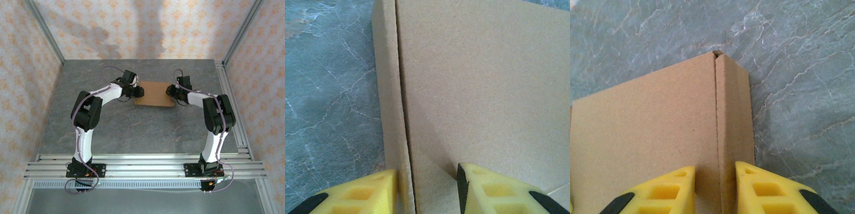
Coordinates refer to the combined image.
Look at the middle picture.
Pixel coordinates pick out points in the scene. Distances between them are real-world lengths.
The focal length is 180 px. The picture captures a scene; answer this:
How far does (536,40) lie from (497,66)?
4.7 centimetres

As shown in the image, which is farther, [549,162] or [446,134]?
[549,162]

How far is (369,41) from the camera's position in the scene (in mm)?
117

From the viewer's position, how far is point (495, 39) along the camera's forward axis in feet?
0.366

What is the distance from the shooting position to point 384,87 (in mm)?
98

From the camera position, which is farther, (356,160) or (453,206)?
(356,160)

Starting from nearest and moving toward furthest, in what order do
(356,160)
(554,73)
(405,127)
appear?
(405,127), (356,160), (554,73)

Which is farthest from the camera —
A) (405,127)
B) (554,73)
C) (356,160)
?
(554,73)

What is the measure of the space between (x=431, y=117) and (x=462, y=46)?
4.5 centimetres

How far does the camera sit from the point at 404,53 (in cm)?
8.5

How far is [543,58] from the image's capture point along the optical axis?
13.2 centimetres

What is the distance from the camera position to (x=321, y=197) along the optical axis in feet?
0.200

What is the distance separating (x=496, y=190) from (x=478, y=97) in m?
0.054

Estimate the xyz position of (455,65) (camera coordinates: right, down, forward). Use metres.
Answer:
(0.017, -0.023, 0.098)

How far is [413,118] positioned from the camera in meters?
0.086

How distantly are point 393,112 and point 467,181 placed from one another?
0.045m

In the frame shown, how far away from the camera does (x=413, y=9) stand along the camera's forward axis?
0.089 meters

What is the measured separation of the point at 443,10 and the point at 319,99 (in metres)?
0.089

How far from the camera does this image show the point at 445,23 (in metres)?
0.096

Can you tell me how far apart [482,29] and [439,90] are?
0.050m

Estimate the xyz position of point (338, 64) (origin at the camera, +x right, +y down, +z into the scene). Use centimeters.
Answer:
(-5.4, -2.7, 10.9)

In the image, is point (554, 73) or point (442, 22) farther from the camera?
point (554, 73)

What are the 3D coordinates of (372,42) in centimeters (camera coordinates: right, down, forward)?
(-3.6, -4.3, 11.7)
